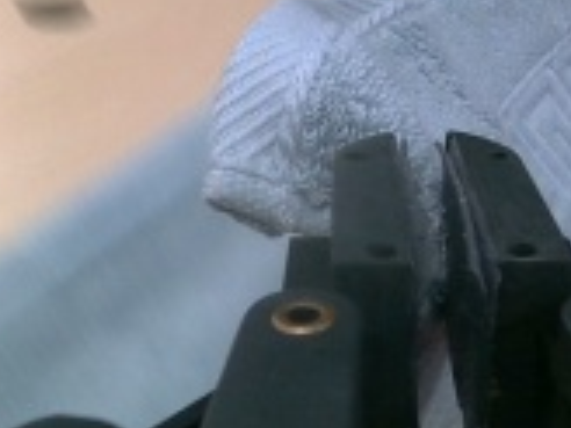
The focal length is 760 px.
Which is closer to the camera if you compare the spot at pixel (325, 78) and the towel at pixel (482, 60)?
the spot at pixel (325, 78)
Checking: how far is the spot at pixel (513, 238) from my camera right now? A rough figure will do.
8 cm
How far into the scene is the spot at pixel (301, 370), counting from the camera? A rough figure will do.
6 cm
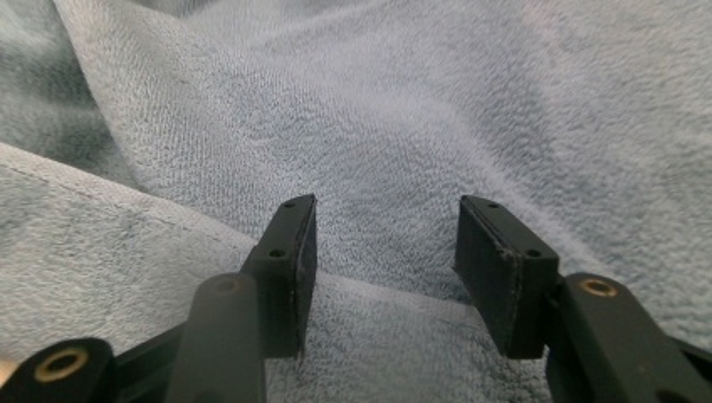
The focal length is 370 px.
Which is closer to the camera if you compare the towel at pixel (378, 101) and the spot at pixel (674, 314)?
the spot at pixel (674, 314)
Checking: how far is the spot at pixel (188, 217) from my camera right now? A rough figure will do.
14 cm
How far into the scene is the spot at pixel (469, 81), counting from the camera? A rough figure will do.
17 cm
